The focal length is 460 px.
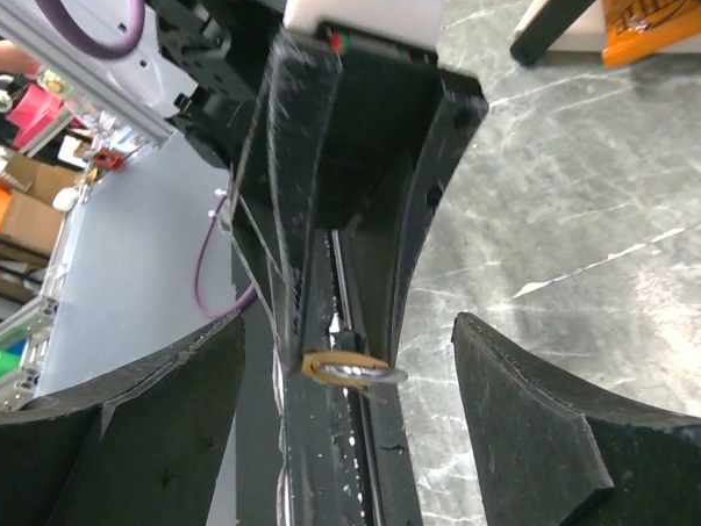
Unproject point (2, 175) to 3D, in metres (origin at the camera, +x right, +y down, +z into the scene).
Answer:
(-1.540, -0.386, 2.059)

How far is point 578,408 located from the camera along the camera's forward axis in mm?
72

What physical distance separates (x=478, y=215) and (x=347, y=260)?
130mm

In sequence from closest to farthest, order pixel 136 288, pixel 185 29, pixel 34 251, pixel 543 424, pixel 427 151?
pixel 543 424, pixel 427 151, pixel 185 29, pixel 136 288, pixel 34 251

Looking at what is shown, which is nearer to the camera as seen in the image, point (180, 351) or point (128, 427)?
point (128, 427)

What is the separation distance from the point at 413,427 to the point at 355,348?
0.084 metres

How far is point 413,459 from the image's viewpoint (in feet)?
1.008

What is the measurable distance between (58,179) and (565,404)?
261.7cm

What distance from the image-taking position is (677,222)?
27.9 cm

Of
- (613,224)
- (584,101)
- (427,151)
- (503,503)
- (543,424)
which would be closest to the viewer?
(543,424)

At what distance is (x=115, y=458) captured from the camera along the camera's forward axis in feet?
0.243

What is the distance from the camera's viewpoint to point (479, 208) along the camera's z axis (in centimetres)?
36.8

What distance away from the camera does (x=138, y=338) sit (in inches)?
21.85

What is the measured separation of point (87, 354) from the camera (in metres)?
0.608

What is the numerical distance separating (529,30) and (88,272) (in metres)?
0.686

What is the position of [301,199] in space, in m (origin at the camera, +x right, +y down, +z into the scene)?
(-0.018, -0.024, 0.170)

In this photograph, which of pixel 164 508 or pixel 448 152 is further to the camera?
pixel 448 152

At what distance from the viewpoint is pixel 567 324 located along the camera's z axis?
29.0cm

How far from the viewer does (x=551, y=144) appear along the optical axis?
35.6cm

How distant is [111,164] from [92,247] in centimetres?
17.9

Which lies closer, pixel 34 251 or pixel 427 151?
pixel 427 151

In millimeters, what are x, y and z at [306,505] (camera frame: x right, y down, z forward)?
(-32, 179, 334)

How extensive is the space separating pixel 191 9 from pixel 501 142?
10.03 inches
